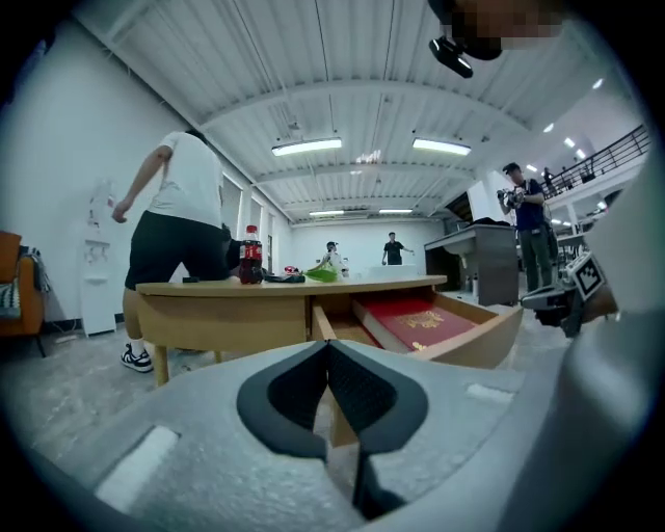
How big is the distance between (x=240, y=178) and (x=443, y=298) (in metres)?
4.17

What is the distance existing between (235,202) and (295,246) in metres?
2.89

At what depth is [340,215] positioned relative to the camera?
551.4 centimetres

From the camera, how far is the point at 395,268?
2.28 meters

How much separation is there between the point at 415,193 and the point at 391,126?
2963mm

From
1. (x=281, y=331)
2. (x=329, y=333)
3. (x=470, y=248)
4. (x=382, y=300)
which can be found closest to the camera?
(x=329, y=333)

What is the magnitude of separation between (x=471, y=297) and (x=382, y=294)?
1.39 metres

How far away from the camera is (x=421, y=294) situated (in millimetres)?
414

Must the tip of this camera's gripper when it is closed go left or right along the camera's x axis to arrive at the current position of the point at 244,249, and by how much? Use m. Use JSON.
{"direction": "left", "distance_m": 0.224}

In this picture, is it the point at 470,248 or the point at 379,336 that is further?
the point at 470,248

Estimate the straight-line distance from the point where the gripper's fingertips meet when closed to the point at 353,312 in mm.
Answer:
302

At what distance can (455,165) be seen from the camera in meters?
2.81

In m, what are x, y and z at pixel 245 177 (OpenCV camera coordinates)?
(-1.988, -2.115, 3.237)

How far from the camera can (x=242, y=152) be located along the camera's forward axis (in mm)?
2510

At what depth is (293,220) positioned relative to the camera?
5.80 meters

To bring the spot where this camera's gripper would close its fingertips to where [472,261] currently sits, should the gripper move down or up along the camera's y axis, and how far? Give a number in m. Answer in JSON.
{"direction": "up", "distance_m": 0.085}

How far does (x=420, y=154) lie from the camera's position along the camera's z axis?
267.8 centimetres

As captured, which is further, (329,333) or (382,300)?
(382,300)

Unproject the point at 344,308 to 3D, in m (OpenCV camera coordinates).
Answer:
(0.044, 0.119, 0.421)

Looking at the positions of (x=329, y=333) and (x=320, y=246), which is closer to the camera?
(x=329, y=333)

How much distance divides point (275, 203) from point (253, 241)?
4.78m

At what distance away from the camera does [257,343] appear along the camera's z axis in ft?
0.94

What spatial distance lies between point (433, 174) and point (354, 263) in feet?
11.83

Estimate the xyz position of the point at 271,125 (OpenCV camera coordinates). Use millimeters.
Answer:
(-936, -2310, 1997)

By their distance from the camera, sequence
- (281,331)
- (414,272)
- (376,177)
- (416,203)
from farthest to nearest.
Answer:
(416,203) > (376,177) > (414,272) > (281,331)

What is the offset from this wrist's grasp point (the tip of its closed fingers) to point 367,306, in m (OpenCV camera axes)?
(0.079, 0.039, 0.228)

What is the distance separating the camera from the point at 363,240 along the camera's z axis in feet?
17.89
